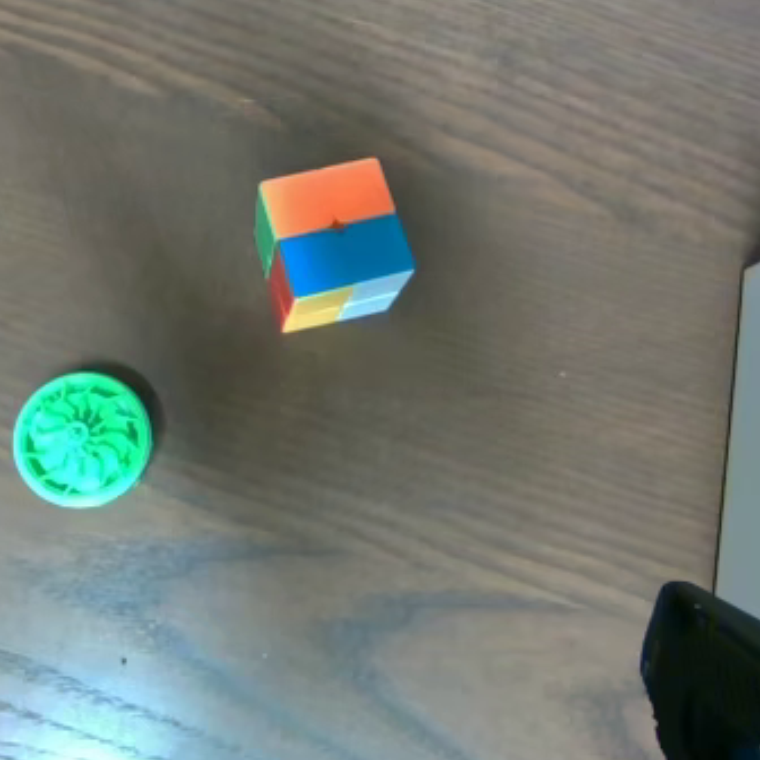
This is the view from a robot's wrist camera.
Input: In the photo, does the green round toy appear to the left of the hand?
Output: Yes.
Input: Robot, how far forward along the tool axis is the multicoloured cube from your fingertips? No need to be exact.
Output: 19 cm.
Input: How far is the multicoloured cube displaced sideways from the gripper fingers? No need to be exact.
Output: 2 cm right.
Input: What's the forward offset of the green round toy from the fingertips along the tool axis? No need to be exact.
Output: 17 cm.
